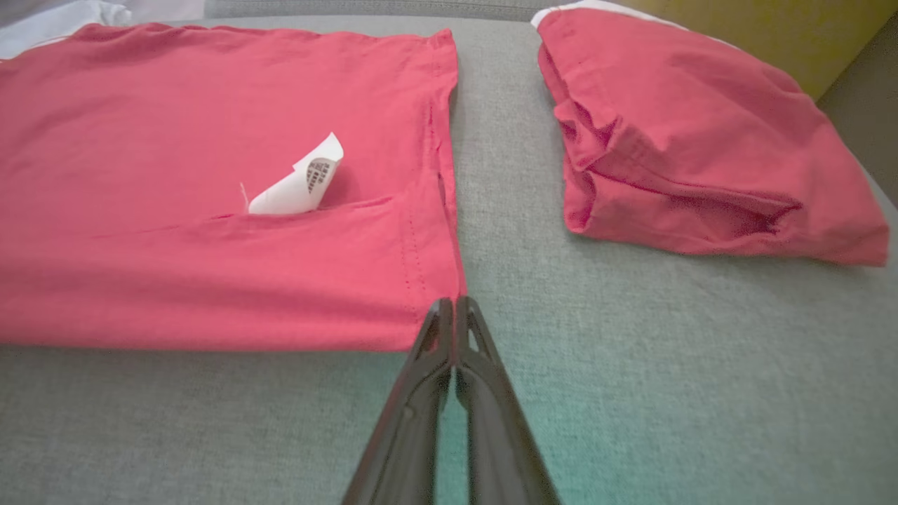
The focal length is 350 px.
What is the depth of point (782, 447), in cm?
12.2
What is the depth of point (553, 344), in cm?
13.8
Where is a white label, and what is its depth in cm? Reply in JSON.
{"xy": [298, 182], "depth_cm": 14.5}
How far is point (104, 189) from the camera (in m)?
0.163
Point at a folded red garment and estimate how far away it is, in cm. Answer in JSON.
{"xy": [701, 140], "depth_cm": 14.9}
